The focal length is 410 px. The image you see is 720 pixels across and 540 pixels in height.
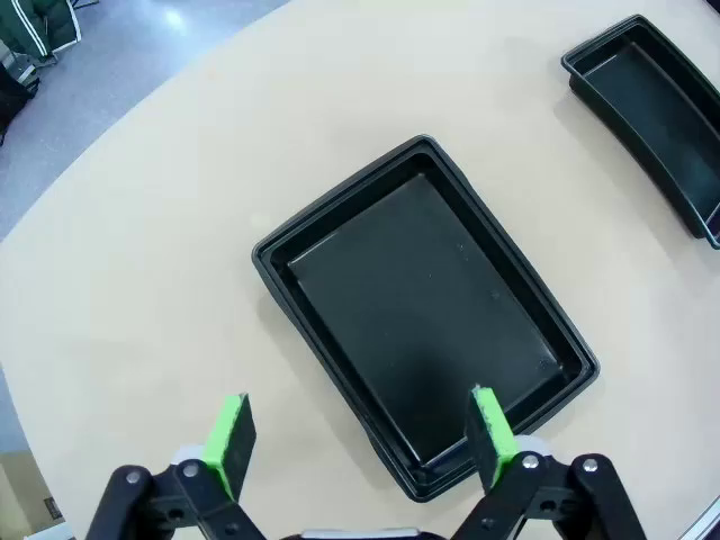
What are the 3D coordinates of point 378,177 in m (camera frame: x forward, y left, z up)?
(0.251, -0.011, 0.062)

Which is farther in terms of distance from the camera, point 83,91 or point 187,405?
point 83,91

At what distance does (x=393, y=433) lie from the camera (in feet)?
0.782

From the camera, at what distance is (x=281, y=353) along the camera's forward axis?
0.266m

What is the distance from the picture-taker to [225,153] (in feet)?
0.985

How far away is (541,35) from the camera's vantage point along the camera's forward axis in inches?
11.37

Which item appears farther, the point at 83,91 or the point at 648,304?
the point at 83,91

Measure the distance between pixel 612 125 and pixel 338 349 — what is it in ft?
0.877

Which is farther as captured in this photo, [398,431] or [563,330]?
[398,431]

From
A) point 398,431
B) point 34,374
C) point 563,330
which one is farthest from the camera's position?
point 34,374

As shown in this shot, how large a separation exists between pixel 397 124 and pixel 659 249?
0.222m

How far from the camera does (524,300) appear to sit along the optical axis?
0.802ft

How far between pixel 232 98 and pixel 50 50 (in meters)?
2.215

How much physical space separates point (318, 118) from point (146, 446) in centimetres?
28.8

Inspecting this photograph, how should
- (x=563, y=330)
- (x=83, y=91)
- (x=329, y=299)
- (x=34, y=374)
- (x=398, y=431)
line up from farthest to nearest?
(x=83, y=91), (x=34, y=374), (x=329, y=299), (x=398, y=431), (x=563, y=330)

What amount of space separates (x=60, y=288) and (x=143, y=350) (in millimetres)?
119

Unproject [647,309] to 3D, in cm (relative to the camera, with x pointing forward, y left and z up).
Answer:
(24.0, -20.7, -2.5)

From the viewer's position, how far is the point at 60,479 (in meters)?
0.267

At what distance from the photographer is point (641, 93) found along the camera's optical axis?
10.56 inches

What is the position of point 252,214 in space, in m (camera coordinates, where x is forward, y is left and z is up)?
(0.287, 0.079, 0.044)

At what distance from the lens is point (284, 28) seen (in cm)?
32.0

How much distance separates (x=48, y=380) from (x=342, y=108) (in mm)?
355

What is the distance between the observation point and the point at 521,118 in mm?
277
